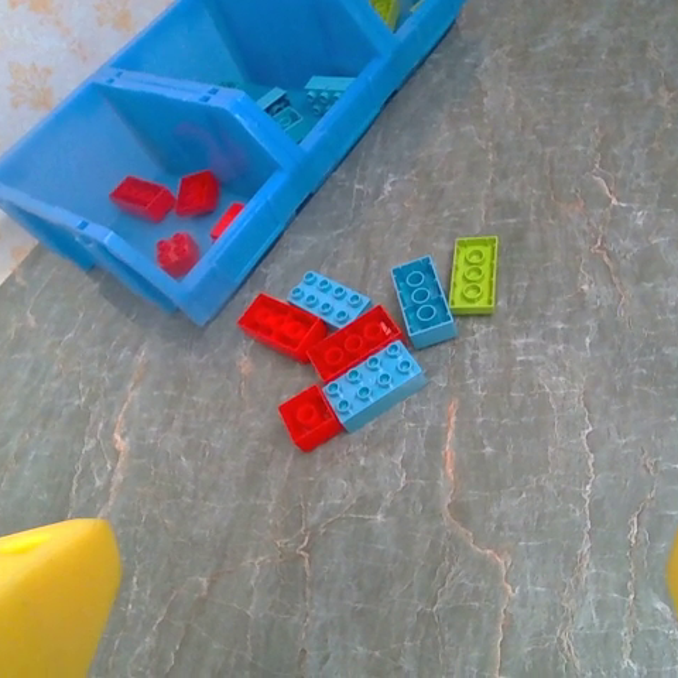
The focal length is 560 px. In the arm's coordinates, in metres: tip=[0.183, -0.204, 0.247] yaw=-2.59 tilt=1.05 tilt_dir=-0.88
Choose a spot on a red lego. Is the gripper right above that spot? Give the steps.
Red lego: pixel (373, 331)
Where the gripper would land: (507, 653)
Error right in the picture ≈ -0.069 m
Error up in the picture ≈ 0.201 m
Picture right, in the arm's axes = (cos(yaw), sin(yaw)) = (cos(-2.59), sin(-2.59)) = (-0.852, -0.524)
Picture up, in the arm's axes = (-sin(yaw), cos(yaw)) = (0.524, -0.852)
Move = error right × picture right + error up × picture up = -0.069 × (-0.852, -0.524) + 0.201 × (0.524, -0.852) = (0.164, -0.135) m
New position = tip + move = (0.183, -0.204) + (0.164, -0.135) = (0.347, -0.339) m
Length of the move = √(0.164² + (-0.135)²) = 0.212 m
Lined up (within 0.02 m)? 0.212 ≥ 0.02, so no
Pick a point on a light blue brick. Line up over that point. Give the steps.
Light blue brick: pixel (389, 375)
Where the gripper would land: (507, 653)
Error right in the picture ≈ -0.056 m
Error up in the picture ≈ 0.160 m
Picture right, in the arm's axes = (cos(yaw), sin(yaw)) = (cos(-2.59), sin(-2.59)) = (-0.852, -0.524)
Picture up, in the arm's axes = (-sin(yaw), cos(yaw)) = (0.524, -0.852)
Move = error right × picture right + error up × picture up = -0.056 × (-0.852, -0.524) + 0.160 × (0.524, -0.852) = (0.132, -0.107) m
New position = tip + move = (0.183, -0.204) + (0.132, -0.107) = (0.315, -0.311) m
Length of the move = √(0.132² + (-0.107)²) = 0.170 m
Already lined up (within 0.02 m)? 0.170 ≥ 0.02, so no
